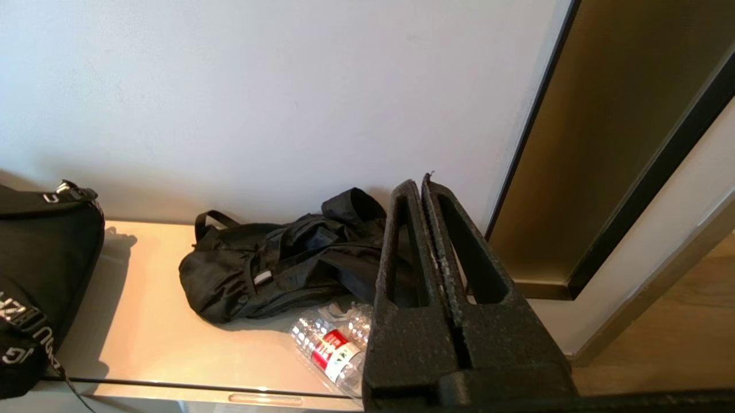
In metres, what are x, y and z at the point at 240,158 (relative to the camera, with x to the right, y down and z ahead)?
(-0.244, -0.098, 0.697)

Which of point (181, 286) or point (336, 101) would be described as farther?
point (181, 286)

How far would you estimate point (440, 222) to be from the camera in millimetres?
105

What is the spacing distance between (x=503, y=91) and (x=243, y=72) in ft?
1.326

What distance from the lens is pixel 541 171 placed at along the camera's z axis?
0.689 metres

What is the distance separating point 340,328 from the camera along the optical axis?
0.614 m

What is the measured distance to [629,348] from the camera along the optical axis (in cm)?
153.3

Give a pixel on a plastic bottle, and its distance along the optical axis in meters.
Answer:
[329, 346], 0.590 meters

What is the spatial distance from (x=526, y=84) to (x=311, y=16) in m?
0.330

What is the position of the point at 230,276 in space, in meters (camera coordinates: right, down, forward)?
(-0.242, 0.114, 0.639)

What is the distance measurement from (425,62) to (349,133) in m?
0.177

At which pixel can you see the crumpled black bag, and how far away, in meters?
[276,264], 0.665 meters

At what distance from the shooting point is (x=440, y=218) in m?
0.106

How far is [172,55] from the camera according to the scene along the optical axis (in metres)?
0.558

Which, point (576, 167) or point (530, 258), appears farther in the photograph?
point (530, 258)

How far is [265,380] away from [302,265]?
0.672 ft

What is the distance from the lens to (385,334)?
0.255 ft

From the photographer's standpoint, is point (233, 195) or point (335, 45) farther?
point (233, 195)

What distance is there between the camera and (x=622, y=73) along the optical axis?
0.548m
